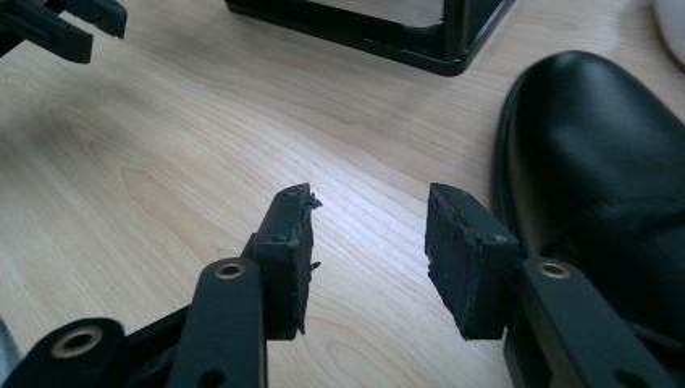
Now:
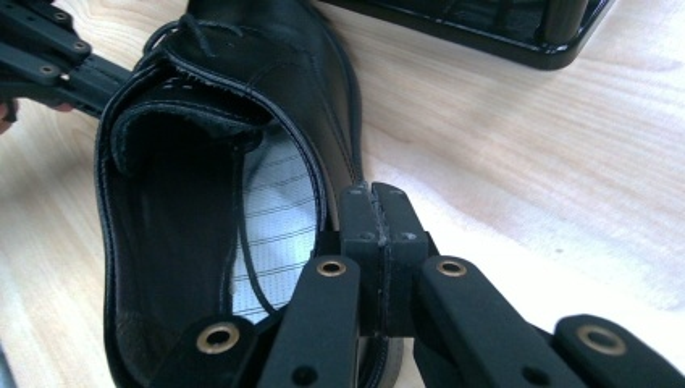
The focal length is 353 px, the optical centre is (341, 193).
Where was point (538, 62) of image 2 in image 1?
[441, 70]
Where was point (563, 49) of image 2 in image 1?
[457, 61]
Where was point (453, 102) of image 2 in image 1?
[385, 97]
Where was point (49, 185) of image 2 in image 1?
[43, 167]
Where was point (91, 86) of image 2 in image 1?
moved
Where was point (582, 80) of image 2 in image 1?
[471, 83]
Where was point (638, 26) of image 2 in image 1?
[505, 50]
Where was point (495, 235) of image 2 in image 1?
[412, 181]
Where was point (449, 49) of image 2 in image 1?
[384, 62]
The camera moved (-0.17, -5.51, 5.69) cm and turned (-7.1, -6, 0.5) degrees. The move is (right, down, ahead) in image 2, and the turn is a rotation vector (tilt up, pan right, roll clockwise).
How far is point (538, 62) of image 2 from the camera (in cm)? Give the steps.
Same point in image 1: (441, 70)
Lens distortion: small
With the camera's turn undone = (441, 70) rotated by (7.1, 6, -0.5) degrees = (488, 11)
Parallax in y = 11 − 62 = -51 px
Pixels from centre = 11 − 193 = -182 px
Depth = (focal length × move down − pixels from centre × move ahead) ÷ parallax = (353 × (-5.51) − (-182) × 5.69) ÷ (-51) = (-1945.03 − (-1035.58)) ÷ (-51) = -909.45 ÷ (-51) = 17.8 cm
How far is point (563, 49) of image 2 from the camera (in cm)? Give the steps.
Same point in image 1: (457, 61)
Lens distortion: small
With the camera's turn undone = (457, 61) rotated by (7.1, 6, -0.5) degrees = (506, 0)
Parallax in x = 506 − 563 = -57 px
Pixels from centre = 506 − 341 = 165 px
Depth = (focal length × move right − pixels from centre × move ahead) ÷ parallax = (353 × (-0.17) − 165 × 5.69) ÷ (-57) = (-60.01 − 938.85) ÷ (-57) = -998.86 ÷ (-57) = 17.5 cm
